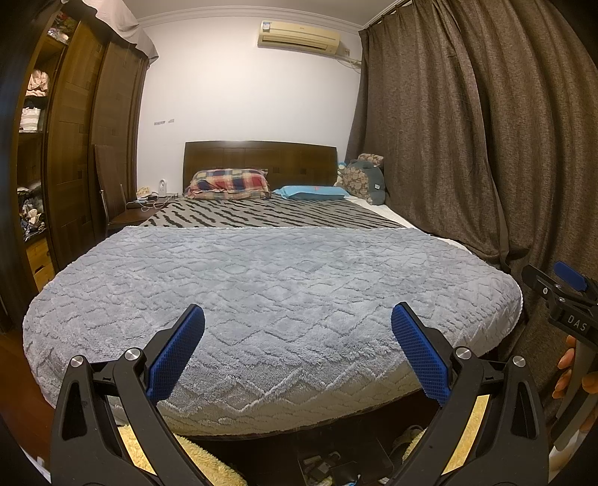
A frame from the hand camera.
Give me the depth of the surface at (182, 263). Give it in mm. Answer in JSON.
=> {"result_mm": 580}
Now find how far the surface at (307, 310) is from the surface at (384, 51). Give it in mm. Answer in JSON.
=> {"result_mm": 2224}
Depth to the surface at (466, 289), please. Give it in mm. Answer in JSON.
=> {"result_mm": 511}
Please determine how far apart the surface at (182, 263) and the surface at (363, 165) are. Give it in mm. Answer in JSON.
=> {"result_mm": 1772}
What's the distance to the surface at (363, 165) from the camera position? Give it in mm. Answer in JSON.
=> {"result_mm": 1921}
